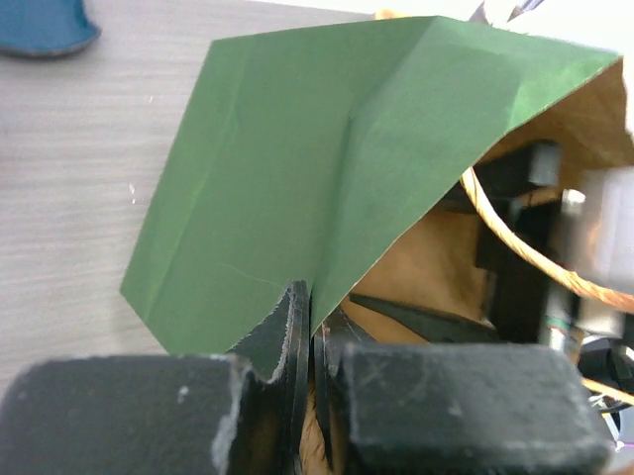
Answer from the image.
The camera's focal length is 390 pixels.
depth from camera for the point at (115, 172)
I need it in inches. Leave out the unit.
19.0

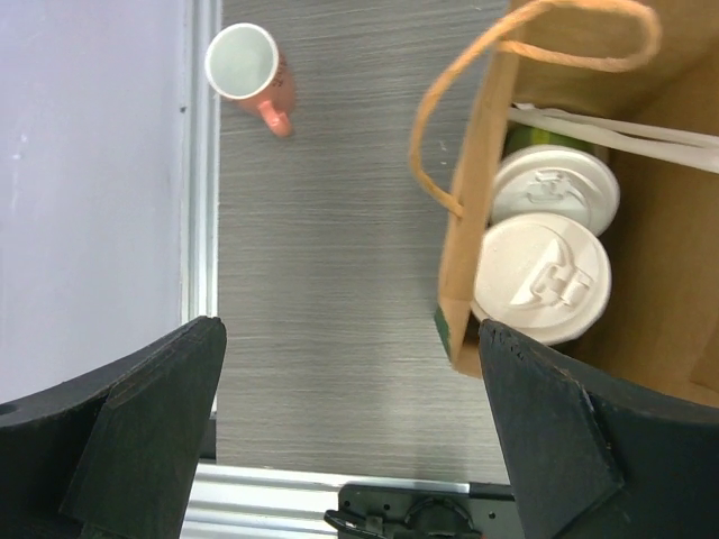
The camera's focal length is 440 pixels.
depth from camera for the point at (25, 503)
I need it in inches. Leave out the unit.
2.4

